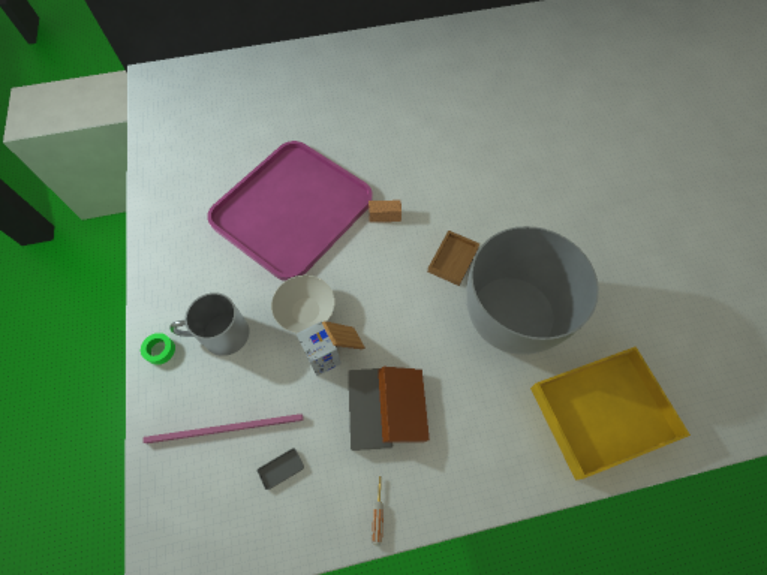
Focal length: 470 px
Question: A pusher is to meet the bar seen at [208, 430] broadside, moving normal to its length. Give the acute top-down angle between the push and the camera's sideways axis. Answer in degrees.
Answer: 82

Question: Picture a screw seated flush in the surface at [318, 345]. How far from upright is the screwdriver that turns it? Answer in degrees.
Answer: 0

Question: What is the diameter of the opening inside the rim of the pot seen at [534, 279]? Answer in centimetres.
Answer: 19

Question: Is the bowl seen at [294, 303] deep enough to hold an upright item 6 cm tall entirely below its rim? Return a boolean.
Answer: false

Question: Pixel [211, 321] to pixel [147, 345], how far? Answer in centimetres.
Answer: 11

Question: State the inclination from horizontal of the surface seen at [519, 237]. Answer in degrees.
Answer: 88

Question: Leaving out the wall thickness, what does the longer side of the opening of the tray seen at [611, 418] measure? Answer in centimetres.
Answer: 18

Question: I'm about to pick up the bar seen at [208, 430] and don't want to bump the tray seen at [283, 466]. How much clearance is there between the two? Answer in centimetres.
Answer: 4

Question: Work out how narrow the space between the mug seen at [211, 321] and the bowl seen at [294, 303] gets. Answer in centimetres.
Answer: 5

